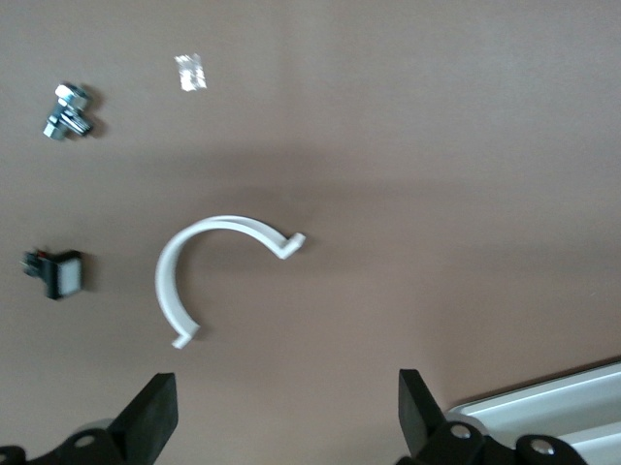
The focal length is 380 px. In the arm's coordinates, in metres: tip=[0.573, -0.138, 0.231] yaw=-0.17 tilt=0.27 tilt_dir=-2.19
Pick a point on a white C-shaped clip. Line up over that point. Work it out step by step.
White C-shaped clip: at (167, 277)
Spot straight below the gripper: (329, 222)
Gap right in the image ≈ -0.178 m
Gap up in the image ≈ -0.061 m
Image right, in the arm's axes = (cos(yaw), sin(yaw)) = (cos(-0.17), sin(-0.17)) = (0.986, -0.169)
Image up, in the arm's axes = (-sin(yaw), cos(yaw)) = (0.169, 0.986)
Move = gap right × image right + gap up × image up = -0.178 × (0.986, -0.169) + (-0.061) × (0.169, 0.986) = (-0.186, -0.030) m
Target = tip + move = (0.573, -0.138) + (-0.186, -0.030) = (0.387, -0.168) m
Length of the move = √((-0.186)² + (-0.030)²) = 0.188 m
Lined up before moving (within 0.02 m)? 0.188 ≥ 0.02, so no
